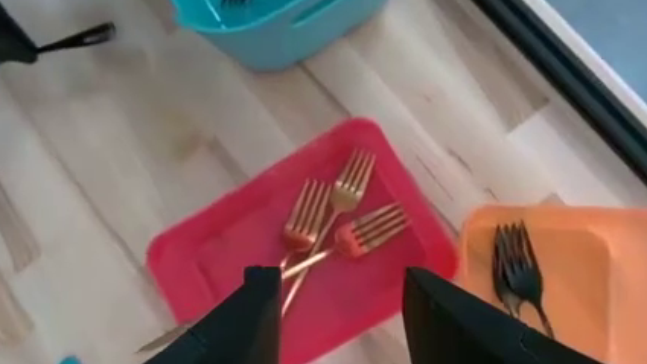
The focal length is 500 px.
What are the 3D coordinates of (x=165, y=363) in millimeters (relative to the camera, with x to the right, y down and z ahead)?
(-21, 24, 63)

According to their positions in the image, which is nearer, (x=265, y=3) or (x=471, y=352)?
(x=471, y=352)

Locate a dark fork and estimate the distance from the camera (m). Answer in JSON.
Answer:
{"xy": [515, 267], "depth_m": 0.361}

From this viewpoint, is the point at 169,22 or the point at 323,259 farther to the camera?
the point at 169,22

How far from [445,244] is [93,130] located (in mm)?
306

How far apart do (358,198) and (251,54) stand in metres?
0.13

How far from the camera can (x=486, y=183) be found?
0.39 meters

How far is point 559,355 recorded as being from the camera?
6.9 cm

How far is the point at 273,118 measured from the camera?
409 millimetres

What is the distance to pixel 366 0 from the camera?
36.9 centimetres

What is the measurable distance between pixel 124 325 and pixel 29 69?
0.799 feet

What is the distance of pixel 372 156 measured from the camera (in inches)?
14.97

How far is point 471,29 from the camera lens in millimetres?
404

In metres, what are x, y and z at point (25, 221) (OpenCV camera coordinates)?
(-0.258, 0.034, 0.415)

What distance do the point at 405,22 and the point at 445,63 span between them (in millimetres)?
47

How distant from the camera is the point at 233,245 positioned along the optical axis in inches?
15.55

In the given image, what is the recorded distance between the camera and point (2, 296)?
1.336ft

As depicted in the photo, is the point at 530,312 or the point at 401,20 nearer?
the point at 530,312
